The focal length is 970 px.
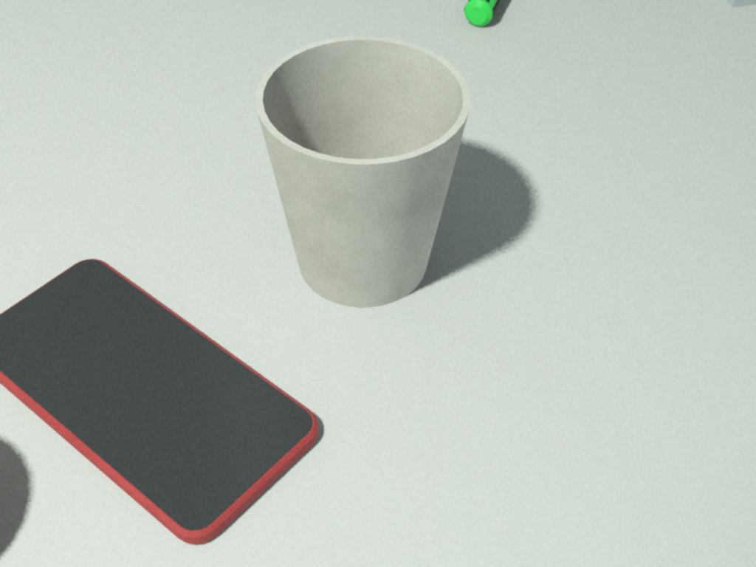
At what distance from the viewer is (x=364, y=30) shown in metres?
0.600

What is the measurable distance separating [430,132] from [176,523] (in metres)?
0.199

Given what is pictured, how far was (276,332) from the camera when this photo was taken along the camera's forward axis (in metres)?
0.431

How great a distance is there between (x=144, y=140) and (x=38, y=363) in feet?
0.530

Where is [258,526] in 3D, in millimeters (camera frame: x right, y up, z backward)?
(-45, -92, -366)

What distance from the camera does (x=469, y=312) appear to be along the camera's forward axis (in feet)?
1.446

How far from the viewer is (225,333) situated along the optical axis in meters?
0.431

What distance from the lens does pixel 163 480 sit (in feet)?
1.211

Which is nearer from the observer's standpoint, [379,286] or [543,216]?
[379,286]

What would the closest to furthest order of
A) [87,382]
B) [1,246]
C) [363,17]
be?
1. [87,382]
2. [1,246]
3. [363,17]

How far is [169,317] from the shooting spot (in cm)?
42.6

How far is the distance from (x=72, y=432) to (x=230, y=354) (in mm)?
71

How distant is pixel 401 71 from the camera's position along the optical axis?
1.401ft

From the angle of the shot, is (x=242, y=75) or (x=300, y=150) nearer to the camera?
(x=300, y=150)

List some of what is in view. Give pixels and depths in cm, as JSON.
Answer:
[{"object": "phone", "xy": [150, 399], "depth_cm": 39.5}]

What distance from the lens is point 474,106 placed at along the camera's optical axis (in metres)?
0.548

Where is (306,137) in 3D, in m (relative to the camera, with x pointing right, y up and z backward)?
(-0.033, 0.066, -0.438)

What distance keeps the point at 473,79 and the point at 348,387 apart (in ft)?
0.773
